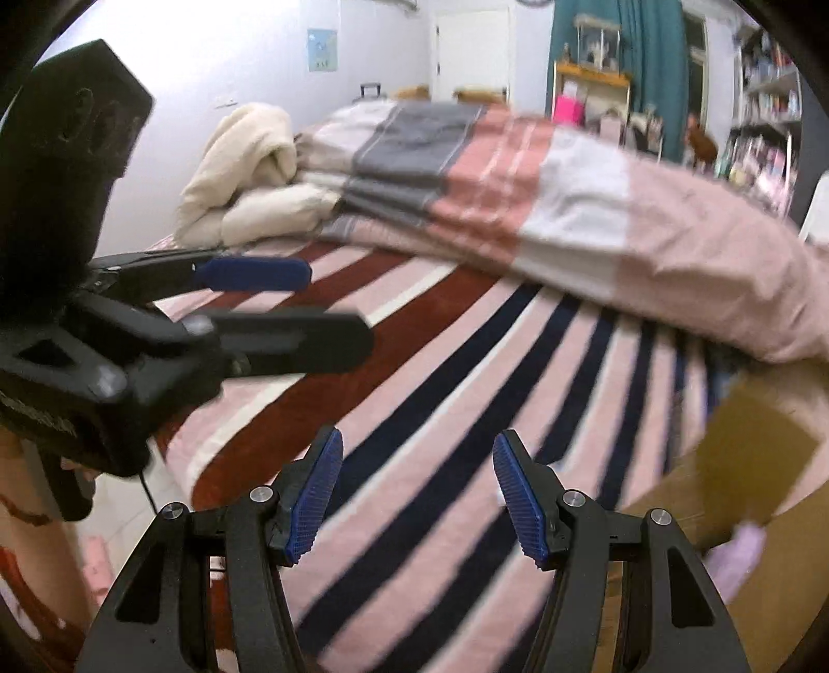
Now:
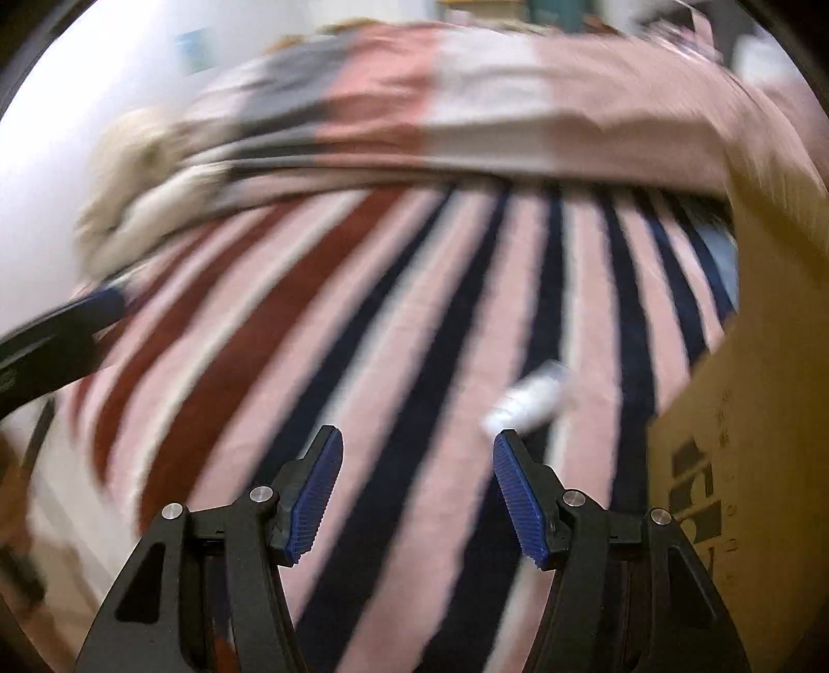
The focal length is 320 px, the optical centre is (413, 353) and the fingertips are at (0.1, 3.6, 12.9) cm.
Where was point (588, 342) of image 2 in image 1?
[587, 450]
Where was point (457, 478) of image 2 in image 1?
[469, 518]
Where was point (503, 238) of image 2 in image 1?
[556, 351]
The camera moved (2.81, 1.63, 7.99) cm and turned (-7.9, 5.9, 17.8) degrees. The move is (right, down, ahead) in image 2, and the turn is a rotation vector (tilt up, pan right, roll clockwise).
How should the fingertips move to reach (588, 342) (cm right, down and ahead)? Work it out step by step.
In image 1: (587, 450)
Lens distortion: too large to triangulate
Depth by eye ≈ 20.3 cm
Right of the camera ≈ 12.4 cm
Down from the camera ≈ -0.7 cm
Offset = (right, down, depth) − fingertips = (12.4, -0.7, 20.3) − (0.1, 3.6, 12.9) = (12.3, -4.3, 7.4) cm
Between the fingers? no
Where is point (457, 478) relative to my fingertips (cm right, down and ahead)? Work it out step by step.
In image 1: (469, 518)
Lens distortion: too large to triangulate
Depth by eye ≈ 16.4 cm
Right of the camera ≈ 2.4 cm
Down from the camera ≈ 6.8 cm
Offset = (right, down, depth) − fingertips = (2.4, 6.8, 16.4) − (0.1, 3.6, 12.9) = (2.3, 3.2, 3.5) cm
Between the fingers? no
